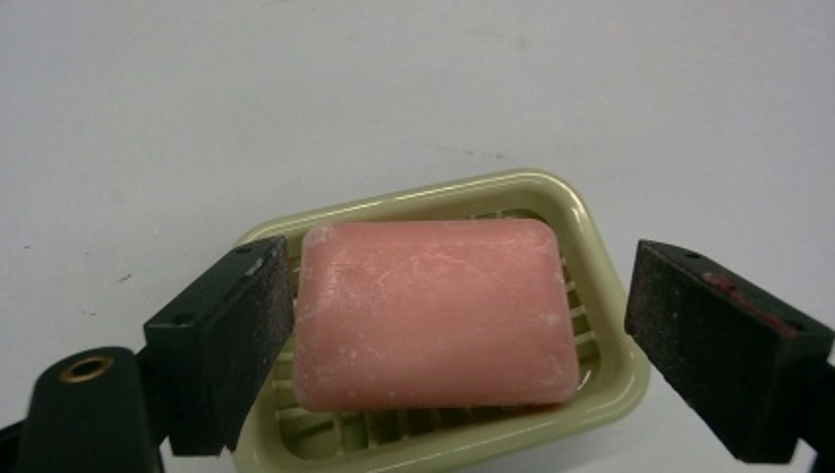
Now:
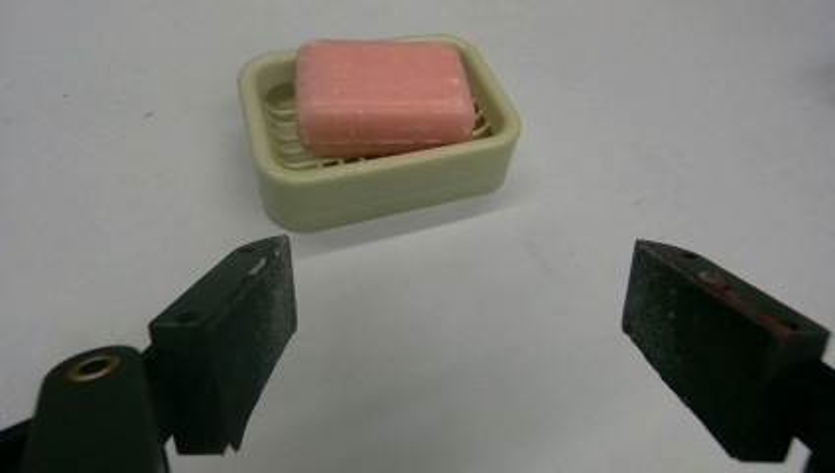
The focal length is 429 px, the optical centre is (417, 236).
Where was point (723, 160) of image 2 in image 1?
out of view
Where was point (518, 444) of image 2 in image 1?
out of view
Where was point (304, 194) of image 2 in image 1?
out of view
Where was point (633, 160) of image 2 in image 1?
hidden
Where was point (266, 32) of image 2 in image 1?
[283, 126]
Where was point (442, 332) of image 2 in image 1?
out of view
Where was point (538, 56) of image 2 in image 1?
[672, 152]
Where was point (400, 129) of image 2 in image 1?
[455, 405]
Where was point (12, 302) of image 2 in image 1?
out of view
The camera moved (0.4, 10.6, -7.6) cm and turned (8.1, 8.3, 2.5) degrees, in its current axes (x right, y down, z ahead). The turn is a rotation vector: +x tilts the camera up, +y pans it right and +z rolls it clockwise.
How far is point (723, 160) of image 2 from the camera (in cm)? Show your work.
In image 1: out of view, so can't triangulate
Depth ~ 25.1 cm
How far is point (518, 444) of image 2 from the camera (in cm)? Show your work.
In image 1: out of view, so can't triangulate
Depth ~ 15.8 cm
